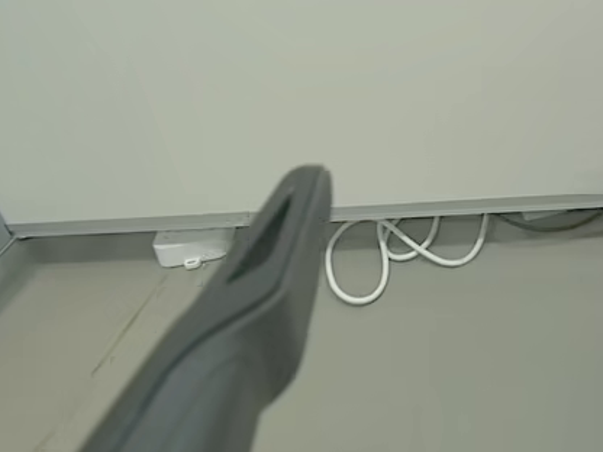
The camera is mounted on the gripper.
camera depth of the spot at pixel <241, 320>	8 centimeters
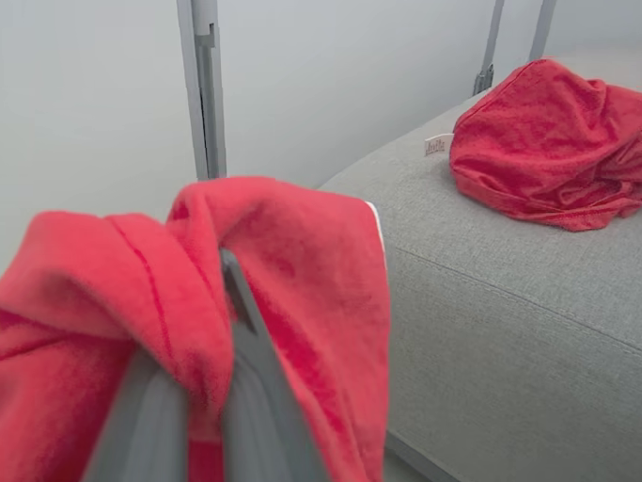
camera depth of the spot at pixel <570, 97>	47 centimeters
